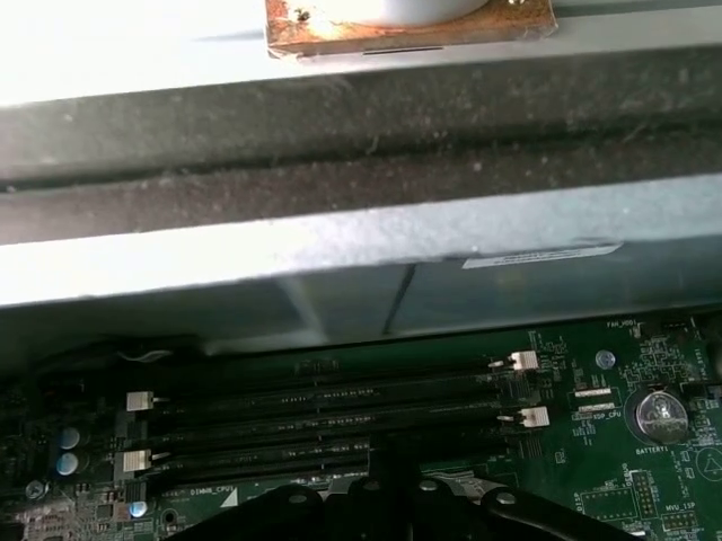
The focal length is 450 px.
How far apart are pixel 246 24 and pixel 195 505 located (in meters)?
0.242

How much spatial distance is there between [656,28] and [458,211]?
29.6 cm

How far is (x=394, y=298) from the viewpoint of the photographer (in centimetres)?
11.1

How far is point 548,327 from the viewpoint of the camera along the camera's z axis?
184 mm

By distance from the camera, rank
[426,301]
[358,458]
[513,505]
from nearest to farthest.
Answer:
[513,505] → [426,301] → [358,458]

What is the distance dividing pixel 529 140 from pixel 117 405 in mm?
187

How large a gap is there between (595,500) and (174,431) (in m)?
0.164

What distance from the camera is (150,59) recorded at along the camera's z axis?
0.243m

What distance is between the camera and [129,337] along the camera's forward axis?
149mm

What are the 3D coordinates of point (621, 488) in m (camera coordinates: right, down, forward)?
(0.101, 0.082, 0.170)

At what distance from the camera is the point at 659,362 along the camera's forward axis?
0.183 meters

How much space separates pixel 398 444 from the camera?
0.170 meters

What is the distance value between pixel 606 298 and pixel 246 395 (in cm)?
13.7

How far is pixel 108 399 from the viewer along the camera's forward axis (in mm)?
177

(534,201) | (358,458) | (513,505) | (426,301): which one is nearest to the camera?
(534,201)

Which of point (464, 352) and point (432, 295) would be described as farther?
point (464, 352)

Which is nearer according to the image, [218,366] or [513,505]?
[513,505]

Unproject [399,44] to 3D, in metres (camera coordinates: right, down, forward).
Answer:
(0.022, -0.126, 0.241)

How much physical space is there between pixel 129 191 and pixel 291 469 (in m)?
0.153

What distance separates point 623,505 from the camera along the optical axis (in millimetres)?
169

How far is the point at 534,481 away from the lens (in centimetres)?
17.1

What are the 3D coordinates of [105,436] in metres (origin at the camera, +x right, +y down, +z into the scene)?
(-0.099, 0.063, 0.173)

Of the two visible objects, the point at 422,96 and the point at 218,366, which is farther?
the point at 218,366
